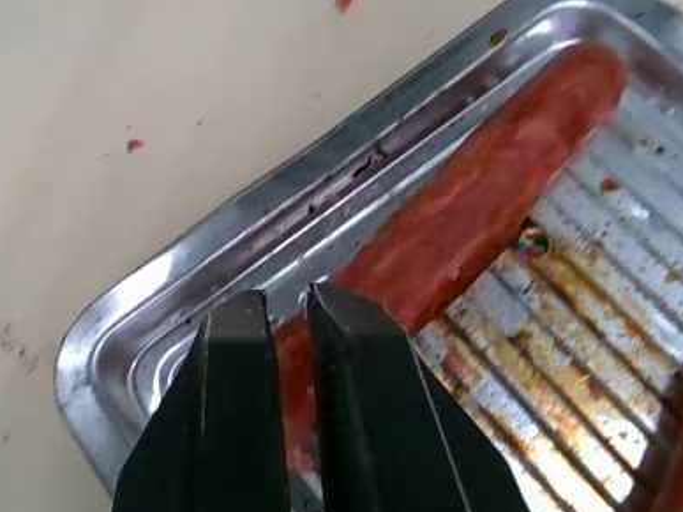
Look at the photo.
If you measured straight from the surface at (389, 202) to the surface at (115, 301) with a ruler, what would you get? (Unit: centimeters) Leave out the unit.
6.0
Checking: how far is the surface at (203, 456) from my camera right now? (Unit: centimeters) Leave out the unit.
6.1
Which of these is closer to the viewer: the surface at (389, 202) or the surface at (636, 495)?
surface at (636, 495)
